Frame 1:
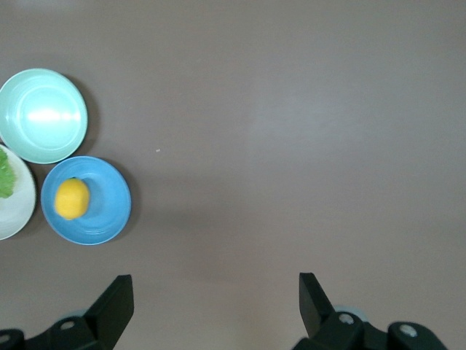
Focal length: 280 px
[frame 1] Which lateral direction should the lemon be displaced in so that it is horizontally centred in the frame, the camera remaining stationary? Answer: Right
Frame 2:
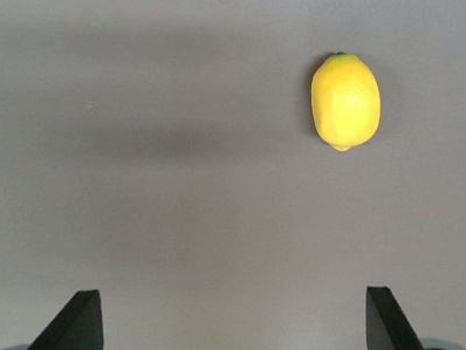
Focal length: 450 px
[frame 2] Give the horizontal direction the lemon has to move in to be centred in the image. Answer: Left
